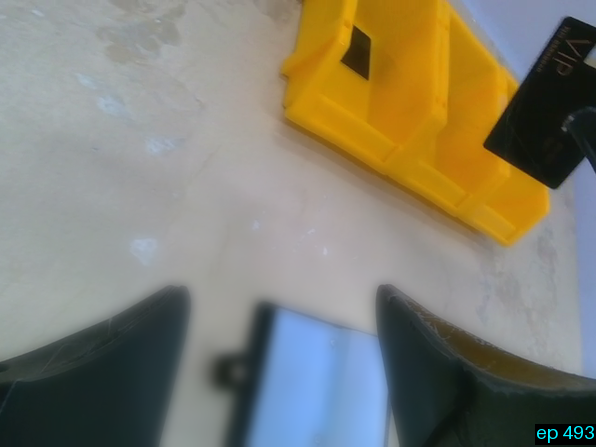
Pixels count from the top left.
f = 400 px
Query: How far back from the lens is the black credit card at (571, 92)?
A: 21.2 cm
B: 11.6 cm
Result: A
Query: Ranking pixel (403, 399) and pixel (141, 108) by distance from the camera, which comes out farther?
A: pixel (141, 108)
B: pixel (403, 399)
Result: A
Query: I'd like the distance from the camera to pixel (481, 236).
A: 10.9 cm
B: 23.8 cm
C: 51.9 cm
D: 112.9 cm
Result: C
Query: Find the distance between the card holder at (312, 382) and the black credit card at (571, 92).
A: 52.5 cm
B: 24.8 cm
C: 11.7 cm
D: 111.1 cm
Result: B
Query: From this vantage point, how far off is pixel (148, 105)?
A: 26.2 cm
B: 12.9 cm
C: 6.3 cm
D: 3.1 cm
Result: A
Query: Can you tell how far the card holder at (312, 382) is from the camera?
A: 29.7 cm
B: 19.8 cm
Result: A
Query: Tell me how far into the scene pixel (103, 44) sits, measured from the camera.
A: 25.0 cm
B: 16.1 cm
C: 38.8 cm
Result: A
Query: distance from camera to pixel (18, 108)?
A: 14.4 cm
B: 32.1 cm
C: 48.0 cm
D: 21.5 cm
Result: D
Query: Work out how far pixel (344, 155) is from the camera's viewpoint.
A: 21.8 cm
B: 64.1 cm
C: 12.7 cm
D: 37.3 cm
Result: D
